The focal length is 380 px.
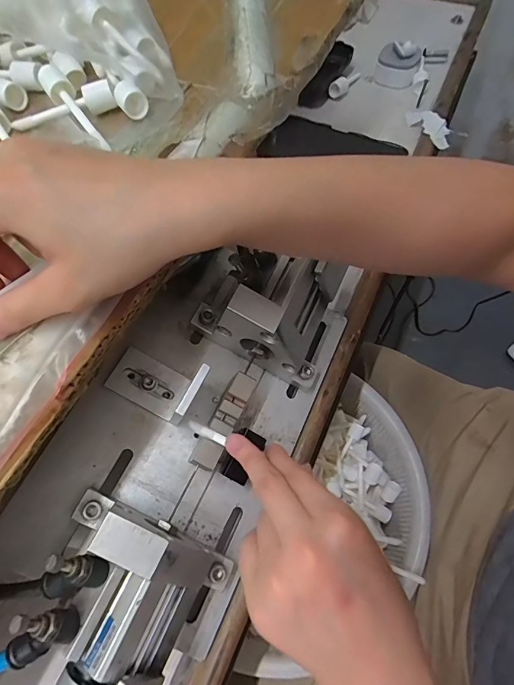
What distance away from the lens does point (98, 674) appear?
0.173 meters

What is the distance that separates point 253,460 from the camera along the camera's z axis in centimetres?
23.3

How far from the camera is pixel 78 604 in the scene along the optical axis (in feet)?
0.623

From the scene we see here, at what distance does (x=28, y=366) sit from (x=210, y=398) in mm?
144

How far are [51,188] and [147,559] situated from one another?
0.179m

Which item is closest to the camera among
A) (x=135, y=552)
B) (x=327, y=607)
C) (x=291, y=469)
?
(x=327, y=607)

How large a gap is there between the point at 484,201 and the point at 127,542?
0.260 meters

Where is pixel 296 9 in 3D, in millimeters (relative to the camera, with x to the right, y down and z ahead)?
(32, -270, 320)

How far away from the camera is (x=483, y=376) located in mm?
1131

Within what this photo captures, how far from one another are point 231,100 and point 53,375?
213 mm

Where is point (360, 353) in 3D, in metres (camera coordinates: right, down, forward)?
(0.160, 0.018, 0.598)

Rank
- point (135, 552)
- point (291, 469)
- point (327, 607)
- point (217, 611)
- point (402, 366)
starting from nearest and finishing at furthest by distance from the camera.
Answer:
point (327, 607) → point (135, 552) → point (291, 469) → point (217, 611) → point (402, 366)

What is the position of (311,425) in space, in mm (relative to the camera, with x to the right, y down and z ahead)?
(44, 70, 313)

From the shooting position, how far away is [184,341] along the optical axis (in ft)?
0.990

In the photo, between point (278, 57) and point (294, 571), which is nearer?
point (294, 571)

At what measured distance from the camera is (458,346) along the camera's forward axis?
3.592 feet

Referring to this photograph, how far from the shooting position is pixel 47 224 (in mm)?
150

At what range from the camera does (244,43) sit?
0.935 ft

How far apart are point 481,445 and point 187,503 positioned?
0.336 meters

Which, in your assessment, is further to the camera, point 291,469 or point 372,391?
point 372,391

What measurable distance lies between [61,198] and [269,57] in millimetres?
219

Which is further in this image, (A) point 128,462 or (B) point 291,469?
(A) point 128,462

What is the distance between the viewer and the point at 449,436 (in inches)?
17.99
